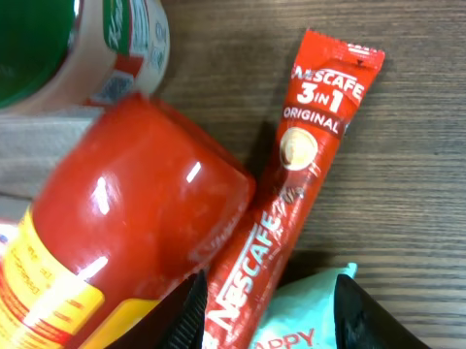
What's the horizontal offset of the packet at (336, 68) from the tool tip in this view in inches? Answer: 1.0 right
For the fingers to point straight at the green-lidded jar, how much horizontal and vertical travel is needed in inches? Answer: 2.2 left / 2.8 up
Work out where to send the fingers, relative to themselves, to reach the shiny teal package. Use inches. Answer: 0.4 right / 1.2 down / 0.5 forward
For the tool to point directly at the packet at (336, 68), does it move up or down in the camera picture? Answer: up
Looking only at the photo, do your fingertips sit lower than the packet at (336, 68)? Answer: yes
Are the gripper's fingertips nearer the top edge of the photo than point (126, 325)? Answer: yes
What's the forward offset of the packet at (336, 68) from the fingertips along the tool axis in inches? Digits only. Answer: 2.2
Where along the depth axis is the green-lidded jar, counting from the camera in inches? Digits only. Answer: 2.7
